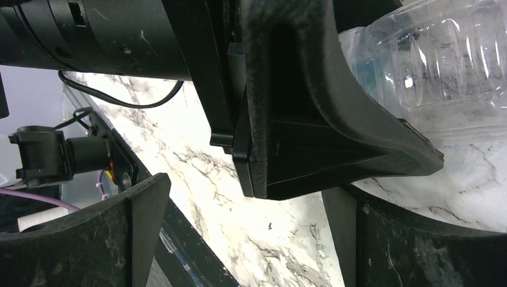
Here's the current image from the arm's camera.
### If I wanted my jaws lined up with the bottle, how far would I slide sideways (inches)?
4.2 inches to the right

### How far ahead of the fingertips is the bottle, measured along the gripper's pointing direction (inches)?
about 2.0 inches

